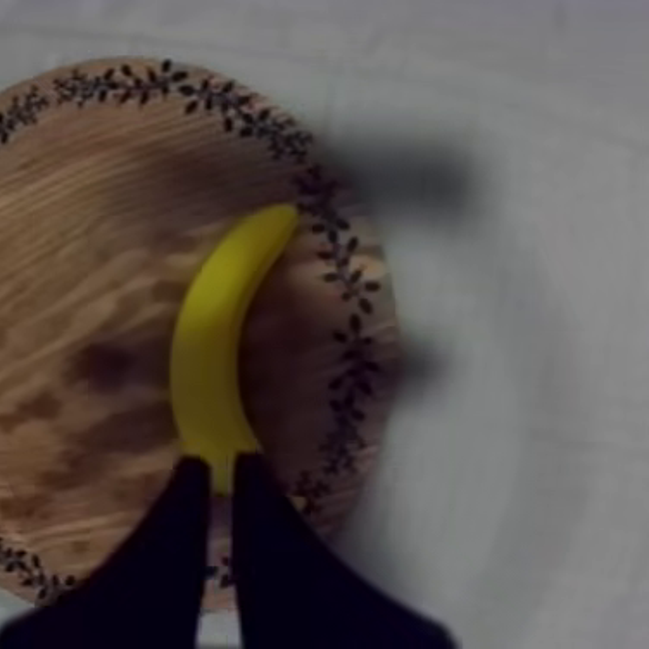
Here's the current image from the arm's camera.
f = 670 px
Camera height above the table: 33.3 cm
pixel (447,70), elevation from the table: 0.0 cm
